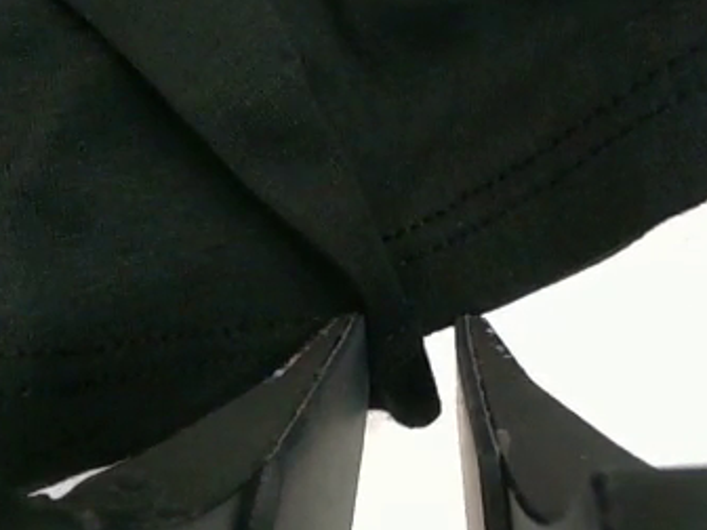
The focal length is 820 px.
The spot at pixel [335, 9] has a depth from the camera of 144 mm.
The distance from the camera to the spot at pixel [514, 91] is 136 mm.
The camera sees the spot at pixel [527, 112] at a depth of 133 mm.
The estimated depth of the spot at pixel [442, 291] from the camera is 144 mm.
